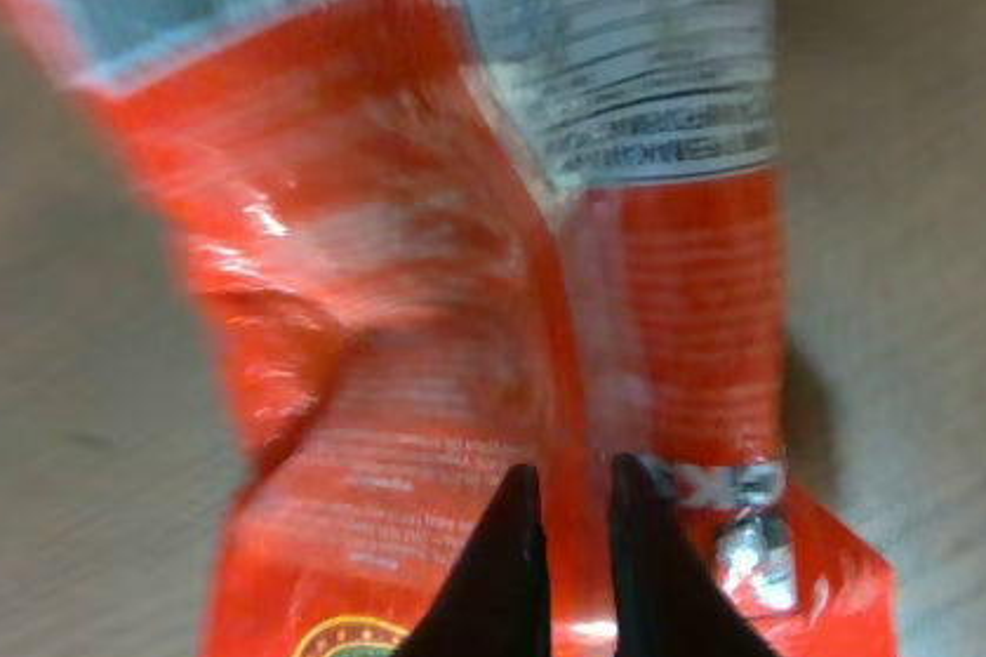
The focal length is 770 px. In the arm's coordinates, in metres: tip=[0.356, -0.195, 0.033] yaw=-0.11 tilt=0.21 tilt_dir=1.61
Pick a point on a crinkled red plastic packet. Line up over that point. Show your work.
Crinkled red plastic packet: at (401, 229)
Going straight down, the gripper lands at: (565, 386)
Gap right in the picture: about -0.026 m
Gap up in the picture: about 0.030 m
Picture right, in the arm's axes = (cos(yaw), sin(yaw)) = (cos(-0.11), sin(-0.11)) = (0.994, -0.110)
Picture up, in the arm's axes = (-sin(yaw), cos(yaw)) = (0.110, 0.994)
Move = gap right * picture right + gap up * picture up = -0.026 * (0.994, -0.110) + 0.030 * (0.110, 0.994) = (-0.023, 0.033) m
Target = tip + move = (0.356, -0.195) + (-0.023, 0.033) = (0.333, -0.162) m
Distance to move = sqrt((-0.023)^2 + 0.033^2) = 0.040 m
Already lined up (within 0.02 m)? 0.040 >= 0.02, so no
